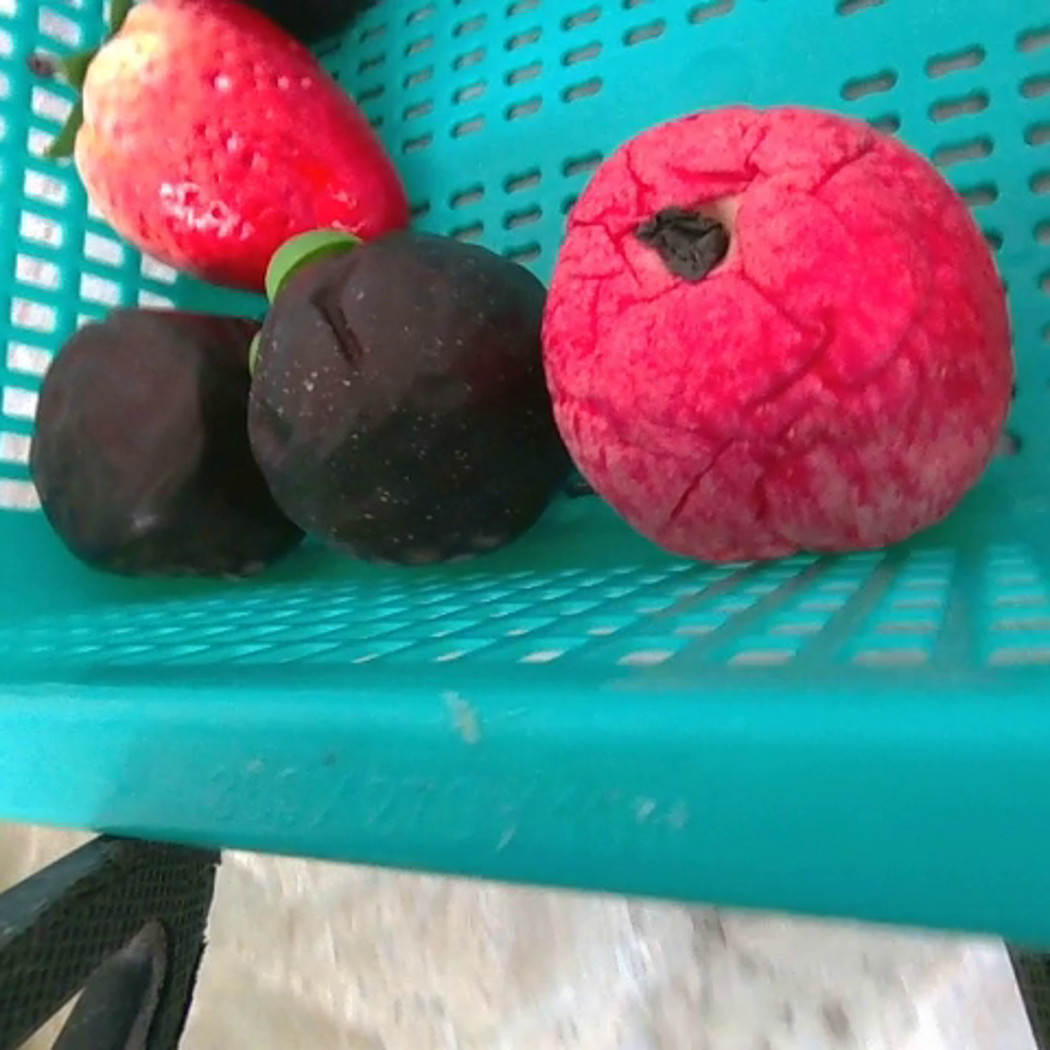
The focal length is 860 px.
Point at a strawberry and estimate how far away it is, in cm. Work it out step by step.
Location: (228, 132)
Edges: (87, 195), (338, 85)
Apparent size = sqrt((338 - 87)^2 + (195 - 85)^2) = 274 px
Real size: about 6.0 cm
Distance from the camera = focal length * real size / apparent size = 860 * 6.0 / 274 = 18.8 cm
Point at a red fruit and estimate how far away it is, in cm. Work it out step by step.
Location: (777, 329)
Edges: (546, 355), (1005, 306)
Apparent size = sqrt((1005 - 546)^2 + (355 - 306)^2) = 462 px
Real size: about 6.3 cm
Distance from the camera = focal length * real size / apparent size = 860 * 6.3 / 462 = 11.7 cm
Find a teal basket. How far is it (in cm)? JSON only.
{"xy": [534, 788], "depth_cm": 6.0}
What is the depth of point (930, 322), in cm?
10.7
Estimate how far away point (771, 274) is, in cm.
10.8
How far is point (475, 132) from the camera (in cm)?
19.7
